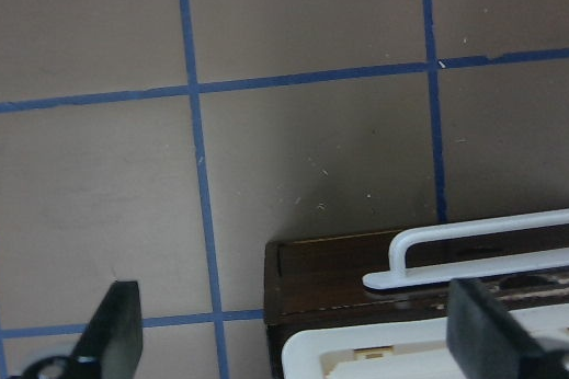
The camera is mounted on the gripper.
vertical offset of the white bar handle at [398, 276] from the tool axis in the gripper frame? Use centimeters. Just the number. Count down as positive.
+8.0

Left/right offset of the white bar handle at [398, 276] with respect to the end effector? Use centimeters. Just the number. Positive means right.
+8.2

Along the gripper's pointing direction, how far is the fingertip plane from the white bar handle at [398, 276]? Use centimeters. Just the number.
18.4

